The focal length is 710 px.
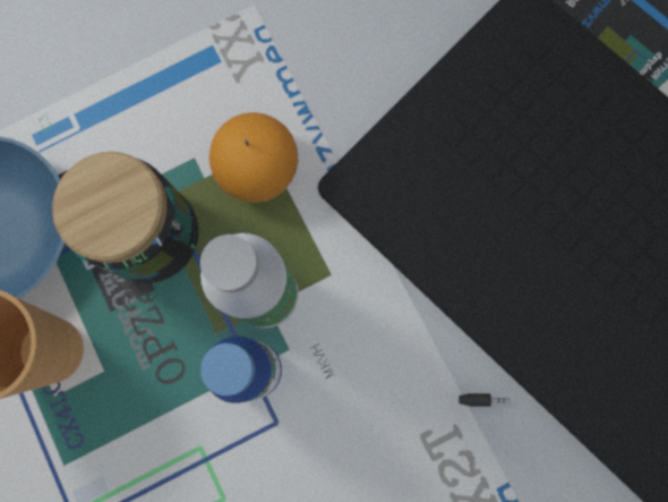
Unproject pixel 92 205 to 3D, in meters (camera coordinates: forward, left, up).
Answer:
(0.446, 0.153, 0.029)

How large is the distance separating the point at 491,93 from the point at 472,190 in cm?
7.8

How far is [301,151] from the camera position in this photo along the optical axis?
553mm

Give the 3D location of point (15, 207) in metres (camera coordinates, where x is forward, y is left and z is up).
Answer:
(0.548, 0.249, 0.034)

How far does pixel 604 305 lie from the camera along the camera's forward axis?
1.686ft

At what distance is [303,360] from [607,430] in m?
0.221

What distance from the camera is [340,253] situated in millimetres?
538

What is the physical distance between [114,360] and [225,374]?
157 mm

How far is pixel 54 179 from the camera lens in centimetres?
52.3

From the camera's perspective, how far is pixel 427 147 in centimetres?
53.8

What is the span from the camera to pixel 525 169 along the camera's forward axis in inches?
20.94

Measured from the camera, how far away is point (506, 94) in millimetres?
543

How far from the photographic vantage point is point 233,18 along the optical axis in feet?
1.882

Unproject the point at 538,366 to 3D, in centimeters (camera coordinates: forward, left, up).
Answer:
(50.8, -14.6, -8.3)

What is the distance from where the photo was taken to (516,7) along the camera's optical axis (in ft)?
1.821

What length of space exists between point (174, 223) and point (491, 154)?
24.1 centimetres
